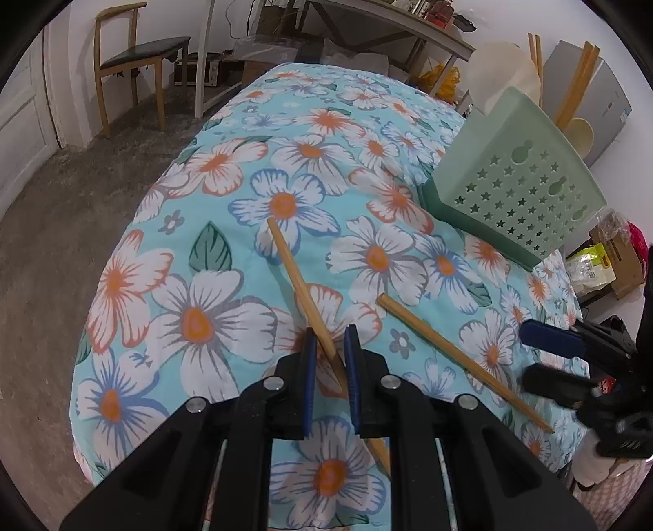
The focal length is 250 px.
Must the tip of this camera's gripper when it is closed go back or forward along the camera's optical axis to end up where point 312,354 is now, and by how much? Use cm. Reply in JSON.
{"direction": "back", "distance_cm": 3.5}

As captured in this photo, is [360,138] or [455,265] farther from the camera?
[360,138]

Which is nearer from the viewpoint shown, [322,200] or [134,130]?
[322,200]

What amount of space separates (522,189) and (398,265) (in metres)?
0.14

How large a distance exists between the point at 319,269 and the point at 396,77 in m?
1.50

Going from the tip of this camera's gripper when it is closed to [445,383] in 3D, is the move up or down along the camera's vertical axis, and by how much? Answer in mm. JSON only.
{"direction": "down", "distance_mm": 30}

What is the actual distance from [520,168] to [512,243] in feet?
0.30

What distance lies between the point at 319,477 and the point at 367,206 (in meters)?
0.17

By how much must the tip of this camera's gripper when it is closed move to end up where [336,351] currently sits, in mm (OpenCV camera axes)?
(5, 1, -16)

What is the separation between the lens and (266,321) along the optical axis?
0.12 m

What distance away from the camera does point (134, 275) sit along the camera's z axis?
10.7 centimetres

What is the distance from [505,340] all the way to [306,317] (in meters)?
0.16

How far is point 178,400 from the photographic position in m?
0.09

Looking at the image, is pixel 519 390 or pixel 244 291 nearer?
pixel 244 291

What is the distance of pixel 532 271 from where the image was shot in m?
0.23

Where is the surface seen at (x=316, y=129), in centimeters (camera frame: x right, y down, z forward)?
(-1.0, -13.0, 19.8)

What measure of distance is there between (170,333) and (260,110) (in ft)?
0.76

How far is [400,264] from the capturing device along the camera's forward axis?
157mm

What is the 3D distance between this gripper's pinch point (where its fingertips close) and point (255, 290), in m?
0.04

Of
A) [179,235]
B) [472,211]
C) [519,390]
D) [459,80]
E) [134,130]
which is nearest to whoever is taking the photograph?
[179,235]

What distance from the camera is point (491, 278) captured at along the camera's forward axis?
0.611 ft

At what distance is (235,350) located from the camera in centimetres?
10.6

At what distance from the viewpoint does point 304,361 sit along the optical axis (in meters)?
0.09

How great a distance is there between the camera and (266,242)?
0.14 metres

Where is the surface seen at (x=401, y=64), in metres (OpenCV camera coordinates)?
(0.491, -1.385, 1.165)

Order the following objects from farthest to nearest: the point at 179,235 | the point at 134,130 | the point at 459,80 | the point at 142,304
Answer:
1. the point at 459,80
2. the point at 134,130
3. the point at 179,235
4. the point at 142,304

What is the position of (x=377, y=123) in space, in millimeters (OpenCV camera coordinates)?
(56, -166, 235)
